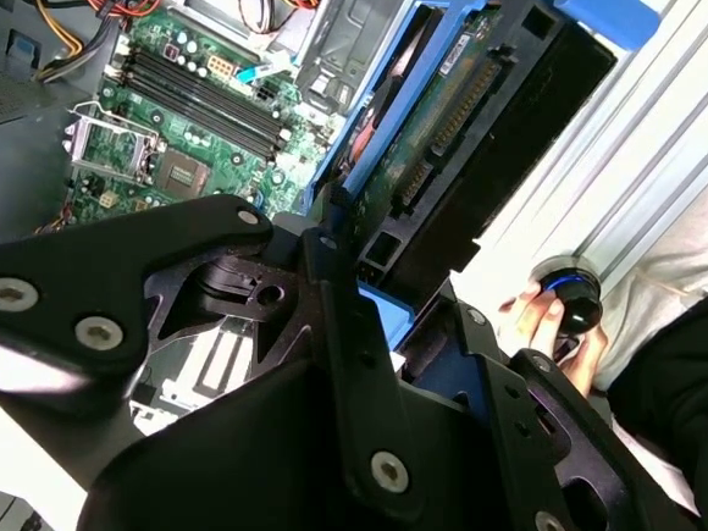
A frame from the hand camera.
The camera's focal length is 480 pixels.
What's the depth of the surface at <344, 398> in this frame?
~0.074 m.
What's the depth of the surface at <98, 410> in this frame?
~0.066 m.
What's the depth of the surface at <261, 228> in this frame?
~0.111 m.
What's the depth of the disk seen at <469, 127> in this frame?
~0.112 m.
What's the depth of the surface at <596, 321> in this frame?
~0.453 m.
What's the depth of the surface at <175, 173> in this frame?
~0.429 m.
